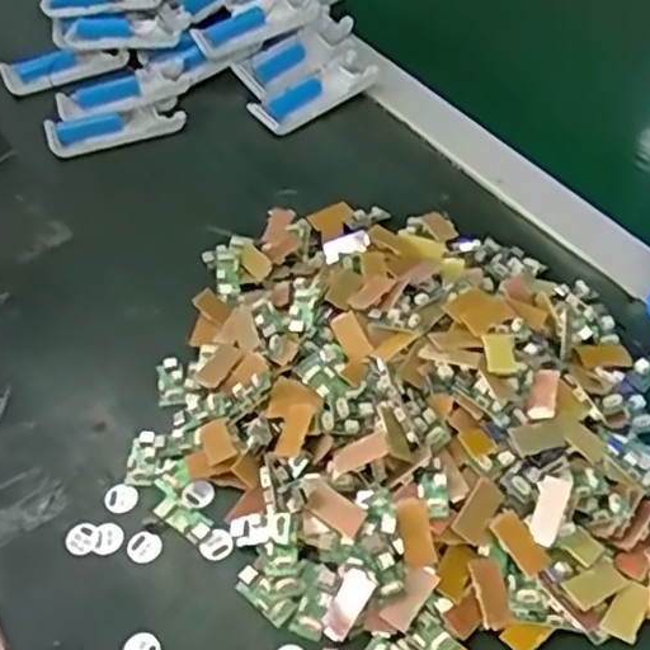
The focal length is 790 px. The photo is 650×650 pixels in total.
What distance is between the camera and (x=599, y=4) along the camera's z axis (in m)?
1.088

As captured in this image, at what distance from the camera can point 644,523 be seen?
388mm

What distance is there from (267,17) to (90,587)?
514 millimetres

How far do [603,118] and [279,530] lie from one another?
0.964 metres

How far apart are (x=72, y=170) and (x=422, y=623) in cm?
45.1

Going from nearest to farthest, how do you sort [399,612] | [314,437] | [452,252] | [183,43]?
[399,612], [314,437], [452,252], [183,43]

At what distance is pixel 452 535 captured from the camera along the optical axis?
1.252 ft

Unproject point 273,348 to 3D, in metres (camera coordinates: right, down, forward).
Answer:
(-0.030, 0.014, 0.463)

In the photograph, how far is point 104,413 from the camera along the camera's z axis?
46.1 centimetres

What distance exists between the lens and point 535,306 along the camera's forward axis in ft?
1.566

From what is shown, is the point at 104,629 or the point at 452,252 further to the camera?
the point at 452,252

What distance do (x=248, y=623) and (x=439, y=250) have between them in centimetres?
27.1

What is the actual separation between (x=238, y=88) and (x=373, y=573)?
0.460 m

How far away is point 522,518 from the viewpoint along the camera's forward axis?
38.9 centimetres

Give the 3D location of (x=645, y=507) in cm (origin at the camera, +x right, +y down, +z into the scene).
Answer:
(16.1, 9.1, 39.4)

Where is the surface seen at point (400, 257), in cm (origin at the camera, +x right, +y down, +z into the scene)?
(5.0, -4.5, 52.1)

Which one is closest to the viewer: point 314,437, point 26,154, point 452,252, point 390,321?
point 314,437

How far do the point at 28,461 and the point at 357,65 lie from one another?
441mm

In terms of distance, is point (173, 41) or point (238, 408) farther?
point (173, 41)

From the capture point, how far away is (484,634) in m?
0.365

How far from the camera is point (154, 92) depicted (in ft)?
2.198

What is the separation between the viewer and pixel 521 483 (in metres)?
0.397
